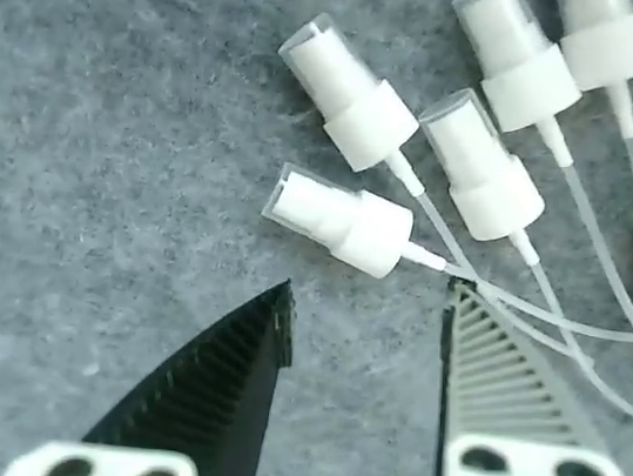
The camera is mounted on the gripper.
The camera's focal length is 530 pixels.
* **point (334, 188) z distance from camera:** 15.4cm.
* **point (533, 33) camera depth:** 14.3cm.
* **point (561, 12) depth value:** 15.4cm.
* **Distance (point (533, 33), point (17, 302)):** 17.2cm.
